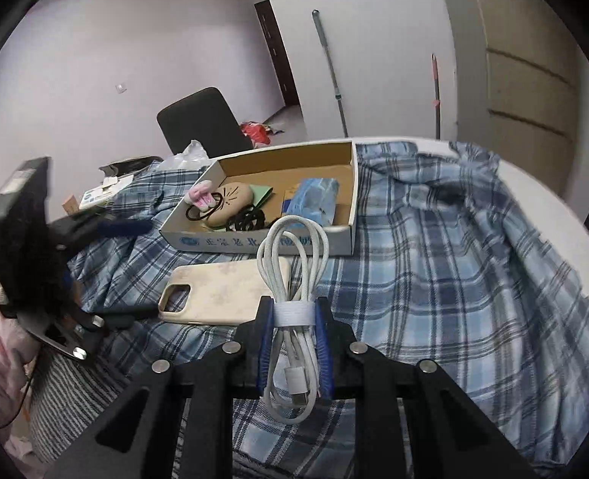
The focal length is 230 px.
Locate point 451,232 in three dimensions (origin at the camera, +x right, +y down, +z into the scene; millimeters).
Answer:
(170, -9, 211)

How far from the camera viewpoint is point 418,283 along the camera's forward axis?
17.7 centimetres

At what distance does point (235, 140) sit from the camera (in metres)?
1.120

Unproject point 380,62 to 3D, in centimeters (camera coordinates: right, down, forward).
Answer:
(46.2, -94.1, 91.1)

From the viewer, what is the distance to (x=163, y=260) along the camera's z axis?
0.959 feet

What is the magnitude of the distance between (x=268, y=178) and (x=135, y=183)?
0.898 feet

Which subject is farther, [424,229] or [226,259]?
[226,259]

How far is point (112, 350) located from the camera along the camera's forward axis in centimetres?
19.0

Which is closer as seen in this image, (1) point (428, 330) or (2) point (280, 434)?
(2) point (280, 434)

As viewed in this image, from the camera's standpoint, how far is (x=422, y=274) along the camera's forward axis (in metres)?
0.184

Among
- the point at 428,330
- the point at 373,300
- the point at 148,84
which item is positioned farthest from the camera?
the point at 148,84

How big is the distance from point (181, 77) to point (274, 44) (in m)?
2.218

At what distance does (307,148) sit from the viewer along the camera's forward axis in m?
0.338

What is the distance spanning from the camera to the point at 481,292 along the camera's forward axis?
15.2cm

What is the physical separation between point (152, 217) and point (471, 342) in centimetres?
48.9

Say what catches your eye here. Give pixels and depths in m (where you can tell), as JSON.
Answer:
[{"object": "coiled white cable", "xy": [292, 263]}, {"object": "cardboard box", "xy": [349, 233], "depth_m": 0.200}, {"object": "plaid cloth", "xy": [443, 277], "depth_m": 0.180}, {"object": "small plush toy", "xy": [204, 197], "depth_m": 0.302}, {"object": "blue packet", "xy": [313, 202], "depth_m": 0.221}, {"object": "tabletop", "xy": [533, 197]}]

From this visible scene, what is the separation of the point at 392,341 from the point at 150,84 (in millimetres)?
2299

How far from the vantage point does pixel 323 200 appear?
0.226 metres
